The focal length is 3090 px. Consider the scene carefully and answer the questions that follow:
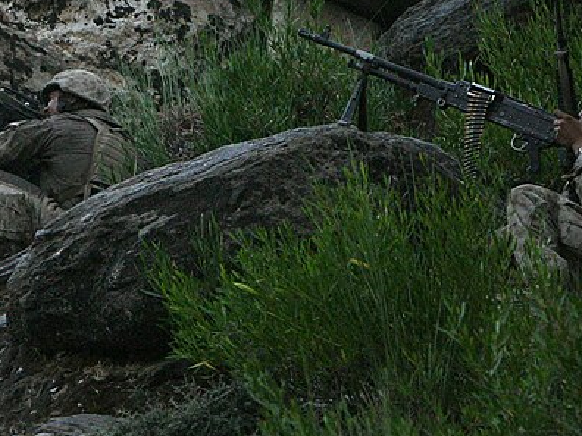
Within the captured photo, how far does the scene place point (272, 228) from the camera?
1238 centimetres

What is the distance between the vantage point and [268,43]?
1939 cm

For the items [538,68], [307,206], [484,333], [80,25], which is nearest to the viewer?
[484,333]

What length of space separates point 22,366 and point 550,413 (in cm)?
649

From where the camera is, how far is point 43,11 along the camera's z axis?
23.5 m

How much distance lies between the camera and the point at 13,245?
65.8 ft

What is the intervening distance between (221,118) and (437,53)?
78.7 inches

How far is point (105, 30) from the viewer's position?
76.9ft

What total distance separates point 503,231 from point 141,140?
384 inches

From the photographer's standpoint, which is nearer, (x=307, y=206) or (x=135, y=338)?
(x=307, y=206)

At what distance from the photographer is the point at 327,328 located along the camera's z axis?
9.59 meters

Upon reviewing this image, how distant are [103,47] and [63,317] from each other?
33.3ft

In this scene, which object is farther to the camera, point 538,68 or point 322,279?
point 538,68

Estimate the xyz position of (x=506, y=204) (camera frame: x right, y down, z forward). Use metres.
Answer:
(0.99, -0.06, 14.21)

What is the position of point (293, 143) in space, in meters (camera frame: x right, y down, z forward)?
(0.01, -0.31, 12.84)

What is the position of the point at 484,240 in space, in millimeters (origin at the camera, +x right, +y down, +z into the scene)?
(620, 71, 9937)

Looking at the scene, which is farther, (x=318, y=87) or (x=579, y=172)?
(x=318, y=87)

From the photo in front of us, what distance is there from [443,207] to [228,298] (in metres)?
0.77

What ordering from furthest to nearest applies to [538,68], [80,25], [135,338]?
[80,25]
[538,68]
[135,338]

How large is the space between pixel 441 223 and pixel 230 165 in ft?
10.4

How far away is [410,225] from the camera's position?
987 centimetres

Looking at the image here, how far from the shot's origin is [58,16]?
23462 mm

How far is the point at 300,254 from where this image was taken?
32.3 ft
